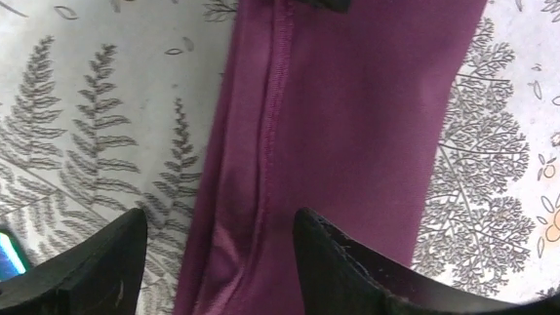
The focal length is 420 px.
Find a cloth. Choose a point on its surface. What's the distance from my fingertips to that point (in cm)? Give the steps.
Where the fingertips would meet: at (219, 217), depth ≈ 14.9 cm
Cloth: at (334, 102), depth ≈ 15.0 cm
Forward = object depth - fingertip depth = 15.0 - 14.9 = 0.1 cm
Right of the fingertips ≈ 4.1 cm
Down from the fingertips ≈ -4.1 cm
Straight-line distance = sqrt(forward^2 + right^2 + down^2) = sqrt(0.1^2 + 4.1^2 + (-4.1)^2) = 5.8 cm
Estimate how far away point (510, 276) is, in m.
0.18
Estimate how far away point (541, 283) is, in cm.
18.8
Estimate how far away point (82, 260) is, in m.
0.10
